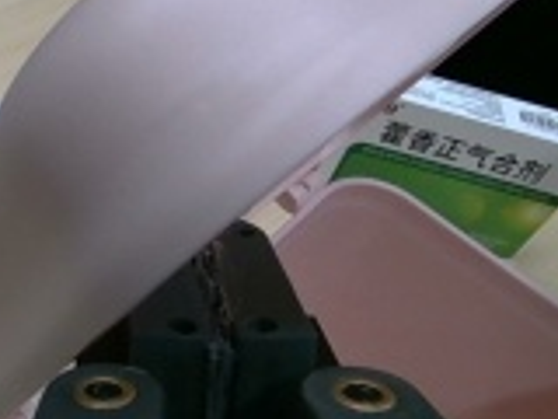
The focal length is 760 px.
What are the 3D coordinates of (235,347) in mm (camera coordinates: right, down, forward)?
(-5, 15, 84)

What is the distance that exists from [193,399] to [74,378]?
1.5 centimetres

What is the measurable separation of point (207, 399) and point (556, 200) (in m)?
0.418

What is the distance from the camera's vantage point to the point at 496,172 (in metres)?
0.454

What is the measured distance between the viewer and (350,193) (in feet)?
0.994

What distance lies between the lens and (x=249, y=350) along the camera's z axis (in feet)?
0.270

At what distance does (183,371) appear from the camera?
82 millimetres

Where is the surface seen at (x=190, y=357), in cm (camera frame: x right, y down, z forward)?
(-1.0, 1.6, 8.2)

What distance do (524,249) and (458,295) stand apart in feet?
0.738

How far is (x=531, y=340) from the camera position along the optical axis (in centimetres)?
30.3

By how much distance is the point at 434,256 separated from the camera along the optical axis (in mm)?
309

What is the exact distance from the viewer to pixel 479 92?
0.439m

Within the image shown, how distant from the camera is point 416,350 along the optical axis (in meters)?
0.332

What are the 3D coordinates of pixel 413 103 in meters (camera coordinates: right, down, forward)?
(0.068, -0.056, 0.423)

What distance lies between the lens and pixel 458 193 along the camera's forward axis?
0.465 m
